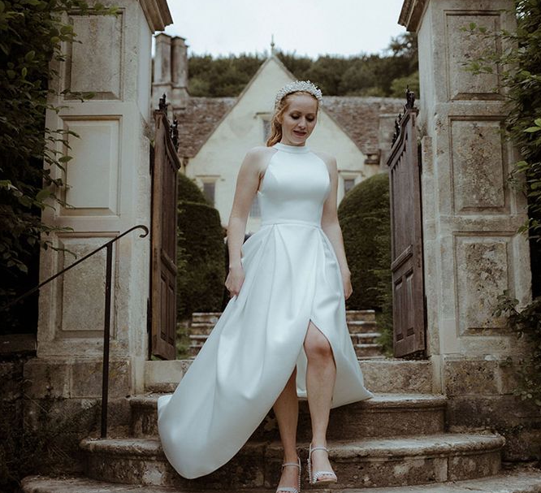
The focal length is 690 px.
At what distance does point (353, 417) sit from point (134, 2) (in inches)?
123

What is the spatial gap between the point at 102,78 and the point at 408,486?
10.6 feet

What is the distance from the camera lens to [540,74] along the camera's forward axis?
14.2ft

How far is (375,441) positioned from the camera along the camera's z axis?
3.74m

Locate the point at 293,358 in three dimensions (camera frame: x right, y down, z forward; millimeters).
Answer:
(103, 497, 3070)

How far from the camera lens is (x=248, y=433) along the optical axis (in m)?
3.10

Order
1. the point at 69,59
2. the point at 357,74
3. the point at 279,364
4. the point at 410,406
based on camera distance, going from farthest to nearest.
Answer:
1. the point at 357,74
2. the point at 69,59
3. the point at 410,406
4. the point at 279,364

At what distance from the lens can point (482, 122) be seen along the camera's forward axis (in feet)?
15.3

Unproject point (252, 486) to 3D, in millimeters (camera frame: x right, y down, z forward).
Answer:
(-90, 1180, 3394)

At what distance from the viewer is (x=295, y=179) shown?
11.3ft

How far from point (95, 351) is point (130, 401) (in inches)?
16.4

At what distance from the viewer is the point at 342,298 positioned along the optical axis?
339 centimetres

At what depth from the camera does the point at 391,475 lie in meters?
3.46

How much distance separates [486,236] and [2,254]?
310 centimetres

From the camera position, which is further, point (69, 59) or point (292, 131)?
point (69, 59)

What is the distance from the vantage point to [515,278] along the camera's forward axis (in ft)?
14.8

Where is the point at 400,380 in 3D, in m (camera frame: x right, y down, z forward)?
(0.85, 0.88, 4.56)

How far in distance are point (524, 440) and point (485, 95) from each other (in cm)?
226

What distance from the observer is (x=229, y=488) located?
338cm

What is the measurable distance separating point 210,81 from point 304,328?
39896 millimetres

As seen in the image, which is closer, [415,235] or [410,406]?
[410,406]

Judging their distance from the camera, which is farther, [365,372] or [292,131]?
[365,372]

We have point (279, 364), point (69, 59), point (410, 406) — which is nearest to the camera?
point (279, 364)
